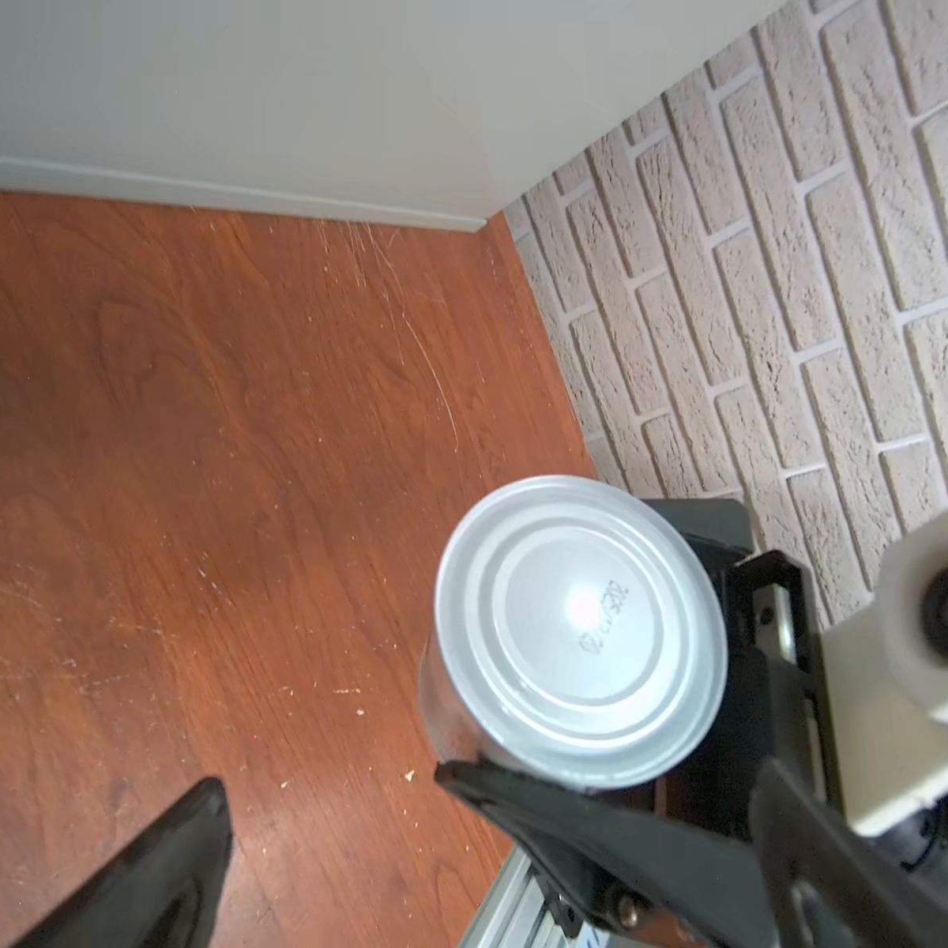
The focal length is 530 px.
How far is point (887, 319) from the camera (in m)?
0.524
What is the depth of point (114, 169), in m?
0.262
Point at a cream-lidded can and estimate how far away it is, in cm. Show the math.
Position in the image: (573, 653)
Endpoints: (552, 781), (607, 485)
Size in the image = √((607 − 552)² + (781 − 485)²) = 301 px
Actual size ≈ 7.4 cm
Distance = focal length × actual size / size in the image = 530 × 7.4 / 301 = 13.0 cm
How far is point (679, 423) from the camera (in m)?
0.660
